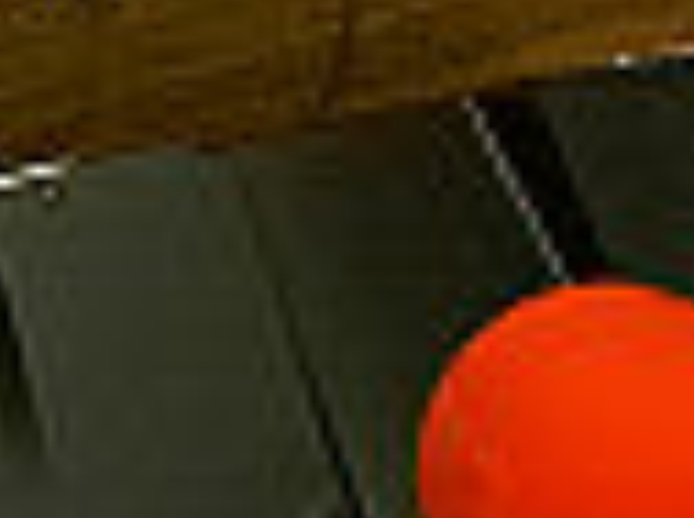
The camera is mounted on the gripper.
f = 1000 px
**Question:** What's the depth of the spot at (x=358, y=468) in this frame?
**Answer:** 51.1 centimetres

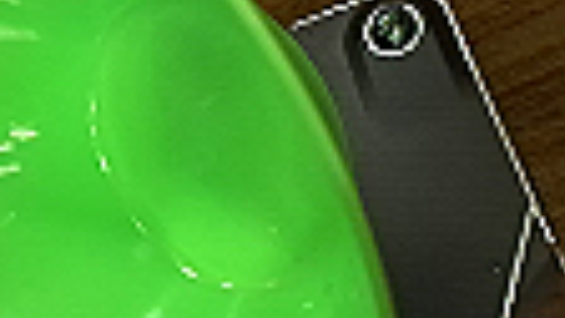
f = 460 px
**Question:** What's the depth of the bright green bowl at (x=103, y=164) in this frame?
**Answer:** 18.7 centimetres

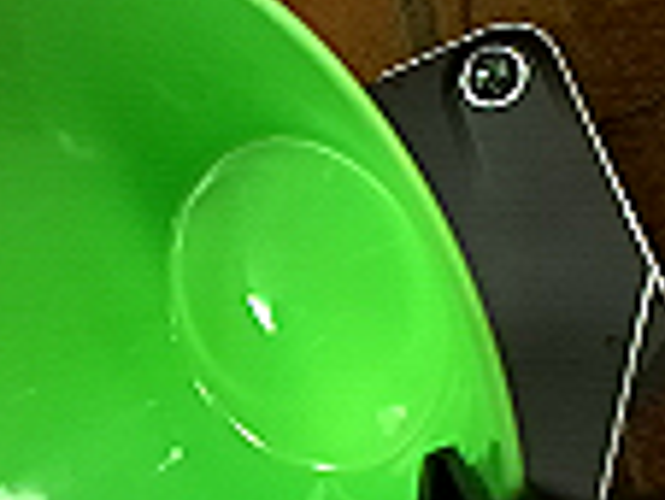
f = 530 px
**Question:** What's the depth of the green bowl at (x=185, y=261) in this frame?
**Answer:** 18.4 centimetres

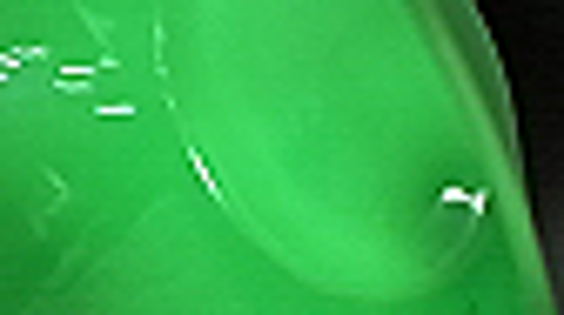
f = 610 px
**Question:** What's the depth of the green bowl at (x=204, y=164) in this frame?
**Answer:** 20.9 centimetres

